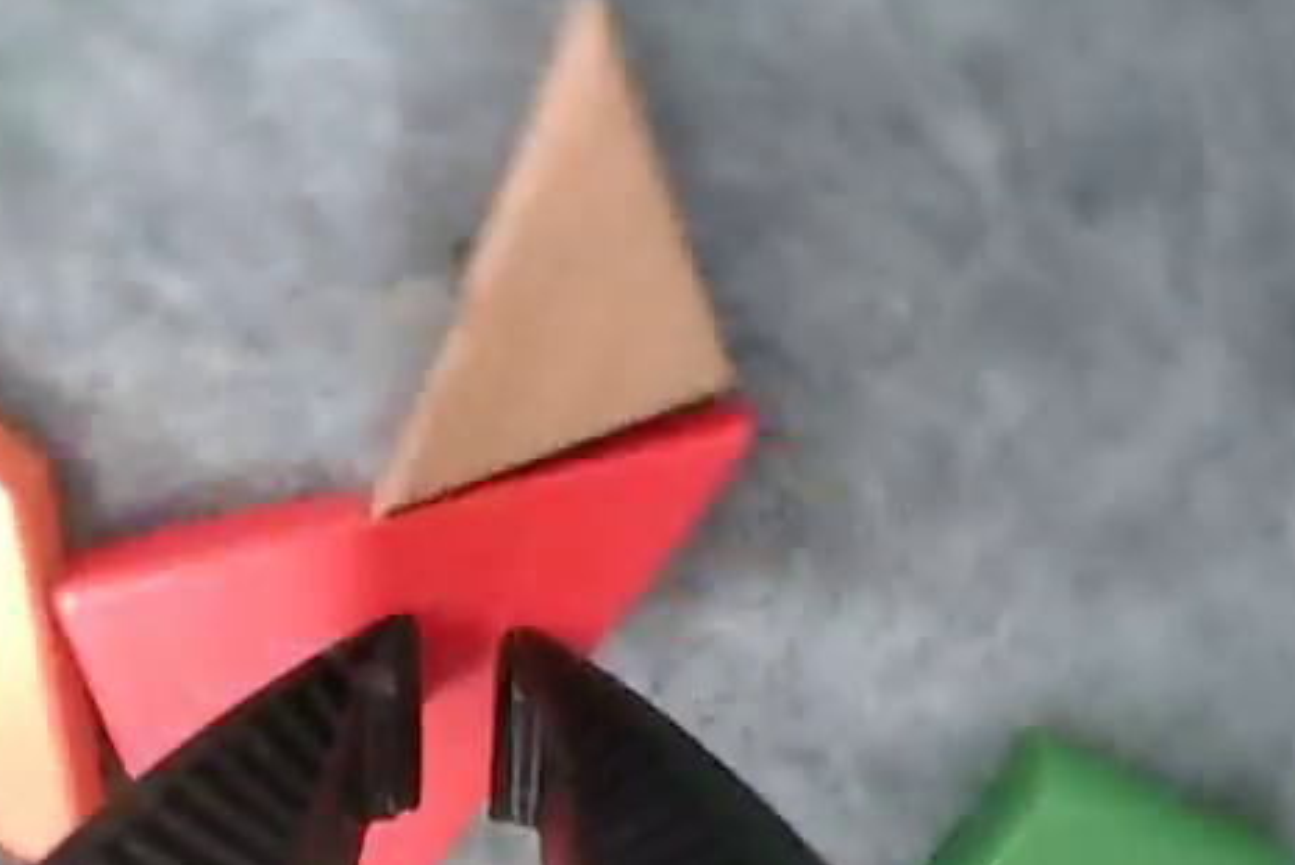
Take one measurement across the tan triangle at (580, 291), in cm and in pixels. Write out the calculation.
Actual size ≈ 2.3 cm
Endpoints: (473, 249), (727, 349)
Size in the image = √((727 - 473)² + (349 - 249)²) = 273 px
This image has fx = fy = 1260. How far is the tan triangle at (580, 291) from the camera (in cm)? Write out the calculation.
Depth = focal length · actual size / size in the image = 1260 · 2.3 / 273 = 10.6 cm
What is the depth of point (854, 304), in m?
0.111
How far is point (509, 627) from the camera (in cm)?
12.3
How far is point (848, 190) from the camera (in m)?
0.107
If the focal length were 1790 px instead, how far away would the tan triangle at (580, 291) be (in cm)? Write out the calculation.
Depth = focal length · actual size / size in the image = 1790 · 2.3 / 273 = 15.1 cm
